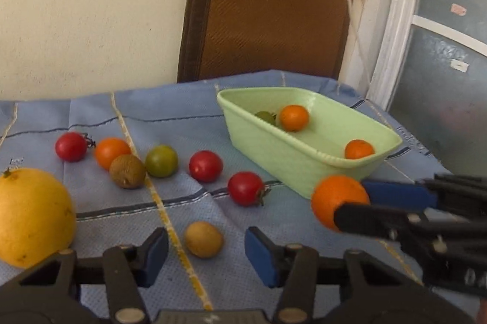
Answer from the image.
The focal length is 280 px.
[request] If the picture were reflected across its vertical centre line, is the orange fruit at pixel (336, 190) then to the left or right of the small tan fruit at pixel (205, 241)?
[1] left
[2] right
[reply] 1
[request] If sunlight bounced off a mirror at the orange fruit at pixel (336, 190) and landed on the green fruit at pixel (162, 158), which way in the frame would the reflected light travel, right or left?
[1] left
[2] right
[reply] 1
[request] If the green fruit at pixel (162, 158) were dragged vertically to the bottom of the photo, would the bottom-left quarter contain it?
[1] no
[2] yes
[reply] 2
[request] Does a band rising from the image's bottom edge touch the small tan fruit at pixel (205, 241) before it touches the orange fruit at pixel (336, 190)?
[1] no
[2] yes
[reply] 2
